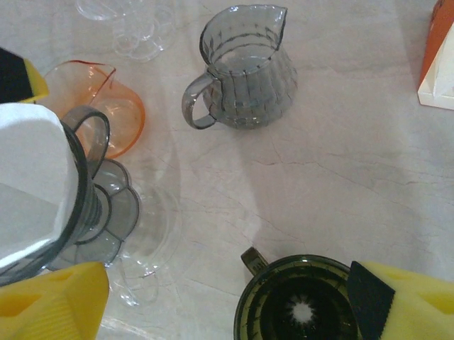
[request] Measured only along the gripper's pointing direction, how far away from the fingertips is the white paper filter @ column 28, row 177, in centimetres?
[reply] About 6.2 centimetres.
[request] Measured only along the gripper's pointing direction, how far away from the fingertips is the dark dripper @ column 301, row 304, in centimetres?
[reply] About 11.2 centimetres.
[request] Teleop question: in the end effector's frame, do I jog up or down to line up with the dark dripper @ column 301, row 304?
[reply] Down.
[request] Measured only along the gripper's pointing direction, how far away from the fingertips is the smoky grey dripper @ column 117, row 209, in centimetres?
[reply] About 11.6 centimetres.
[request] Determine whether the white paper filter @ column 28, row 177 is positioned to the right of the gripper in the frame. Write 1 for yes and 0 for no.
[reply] 0
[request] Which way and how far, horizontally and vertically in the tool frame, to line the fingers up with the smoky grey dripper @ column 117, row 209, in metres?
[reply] Left by 0.086 metres, then down by 0.052 metres.
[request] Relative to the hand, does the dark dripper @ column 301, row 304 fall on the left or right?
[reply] Right.
